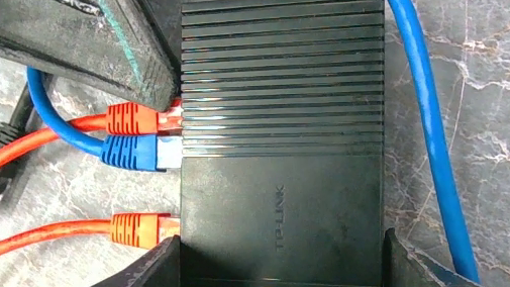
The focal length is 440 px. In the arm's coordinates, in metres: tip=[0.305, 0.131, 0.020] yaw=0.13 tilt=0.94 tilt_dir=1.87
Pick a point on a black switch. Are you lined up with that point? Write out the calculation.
Black switch: at (281, 203)
Where the gripper would land, going straight down: (285, 243)
Error right in the picture ≈ 0.002 m
Error up in the picture ≈ 0.014 m
Picture right, in the arm's axes = (cos(yaw), sin(yaw)) = (cos(0.13), sin(0.13)) = (0.992, 0.130)
Picture up, in the arm's axes = (-sin(yaw), cos(yaw)) = (-0.130, 0.992)
Move = error right * picture right + error up * picture up = 0.002 * (0.992, 0.130) + 0.014 * (-0.130, 0.992) = (0.000, 0.014) m
New position = tip + move = (0.305, 0.131) + (0.000, 0.014) = (0.305, 0.145) m
Distance to move = sqrt(0.000^2 + 0.014^2) = 0.014 m
Lined up (within 0.02 m)? 0.014 < 0.02, so yes
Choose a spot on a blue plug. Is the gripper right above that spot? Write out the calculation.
Blue plug: at (134, 153)
Where the gripper would land, going straight down: (285, 243)
Error right in the picture ≈ -0.052 m
Error up in the picture ≈ 0.032 m
Picture right, in the arm's axes = (cos(yaw), sin(yaw)) = (cos(0.13), sin(0.13)) = (0.992, 0.130)
Picture up, in the arm's axes = (-sin(yaw), cos(yaw)) = (-0.130, 0.992)
Move = error right * picture right + error up * picture up = -0.052 * (0.992, 0.130) + 0.032 * (-0.130, 0.992) = (-0.056, 0.025) m
New position = tip + move = (0.305, 0.131) + (-0.056, 0.025) = (0.249, 0.156) m
Distance to move = sqrt((-0.056)^2 + 0.025^2) = 0.061 m
Lined up (within 0.02 m)? 0.061 >= 0.02, so no
